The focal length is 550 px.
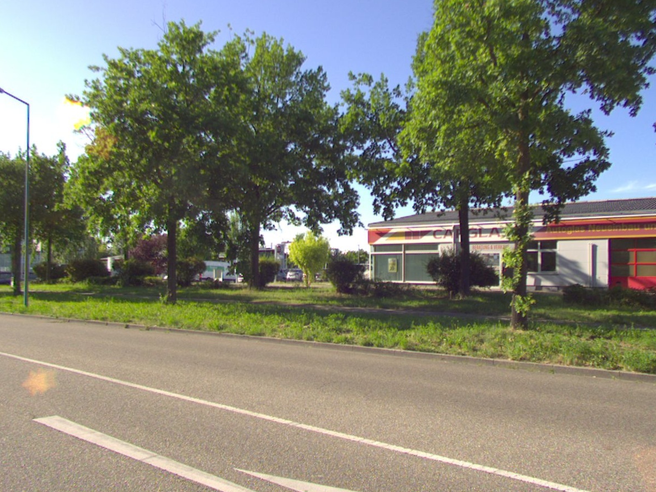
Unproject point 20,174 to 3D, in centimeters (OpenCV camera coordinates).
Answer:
(-1483, -336, 2604)

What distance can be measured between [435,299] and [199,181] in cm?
1118

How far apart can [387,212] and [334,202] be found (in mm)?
3670

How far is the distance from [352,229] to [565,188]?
13172mm

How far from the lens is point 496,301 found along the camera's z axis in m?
21.2

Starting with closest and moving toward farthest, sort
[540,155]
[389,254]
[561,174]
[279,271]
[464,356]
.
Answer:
1. [464,356]
2. [540,155]
3. [561,174]
4. [279,271]
5. [389,254]

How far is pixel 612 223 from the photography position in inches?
1131

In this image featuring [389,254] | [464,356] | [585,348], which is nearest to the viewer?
[585,348]

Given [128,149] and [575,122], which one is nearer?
[575,122]

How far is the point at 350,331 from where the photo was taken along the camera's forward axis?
525 inches

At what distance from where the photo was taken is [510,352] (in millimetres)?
10348

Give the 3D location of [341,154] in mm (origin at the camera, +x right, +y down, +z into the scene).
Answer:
(676, -4560, 28304)

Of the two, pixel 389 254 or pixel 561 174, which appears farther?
pixel 389 254

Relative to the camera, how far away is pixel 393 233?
36397 mm

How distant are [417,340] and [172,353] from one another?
504 cm

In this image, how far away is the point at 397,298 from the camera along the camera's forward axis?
78.0 feet

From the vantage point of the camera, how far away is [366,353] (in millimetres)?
11461

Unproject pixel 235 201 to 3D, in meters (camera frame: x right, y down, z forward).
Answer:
(-3.17, -1.47, 18.68)

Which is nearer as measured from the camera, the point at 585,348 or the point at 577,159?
the point at 585,348

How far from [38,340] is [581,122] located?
13050mm

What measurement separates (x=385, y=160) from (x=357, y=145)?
5.63m

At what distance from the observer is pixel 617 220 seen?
28.6 m

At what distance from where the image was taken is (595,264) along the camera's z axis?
1148 inches
